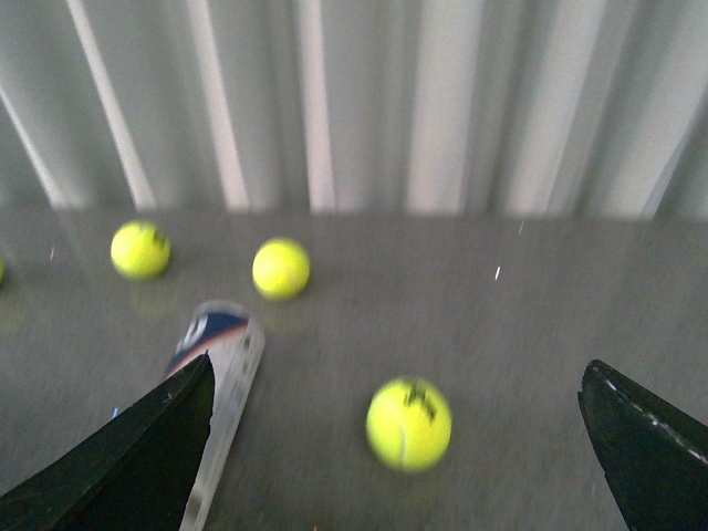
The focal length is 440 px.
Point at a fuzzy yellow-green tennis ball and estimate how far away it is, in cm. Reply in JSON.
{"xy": [409, 419], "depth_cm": 32.9}
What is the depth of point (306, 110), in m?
0.623
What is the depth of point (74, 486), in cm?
6.3
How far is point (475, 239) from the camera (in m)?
0.638
